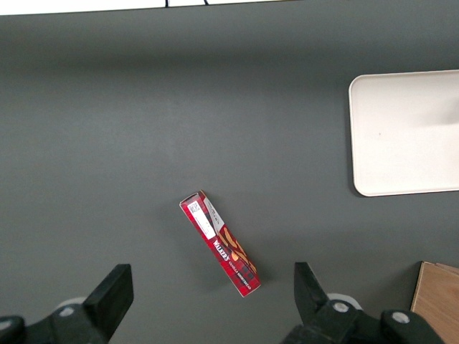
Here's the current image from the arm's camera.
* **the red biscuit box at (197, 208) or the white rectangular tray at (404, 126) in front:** red biscuit box
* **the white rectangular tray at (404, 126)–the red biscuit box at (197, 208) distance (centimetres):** 48.9
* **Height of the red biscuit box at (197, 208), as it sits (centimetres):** 11.0
